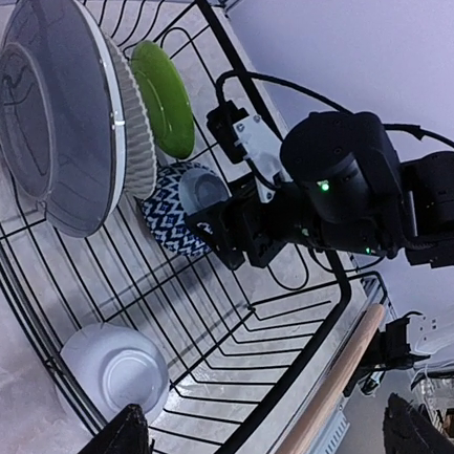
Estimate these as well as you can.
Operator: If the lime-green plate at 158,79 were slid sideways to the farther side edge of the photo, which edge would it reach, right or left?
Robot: right
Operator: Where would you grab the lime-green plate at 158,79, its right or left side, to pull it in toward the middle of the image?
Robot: right
